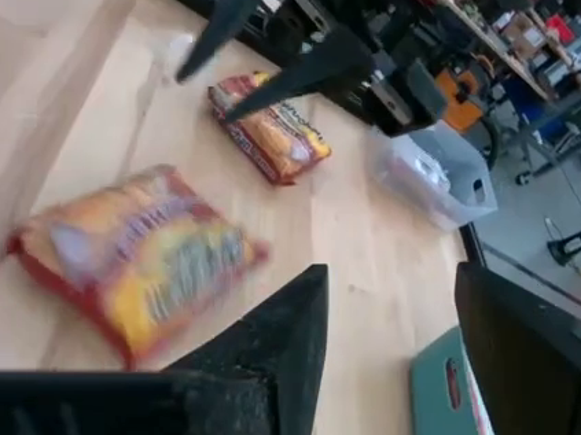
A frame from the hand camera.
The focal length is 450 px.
[request] How far to the left or right of where the gripper is pointing is the orange-yellow Maruchan packet at x=133, y=250? Answer in inches.
[reply] left: 5.8
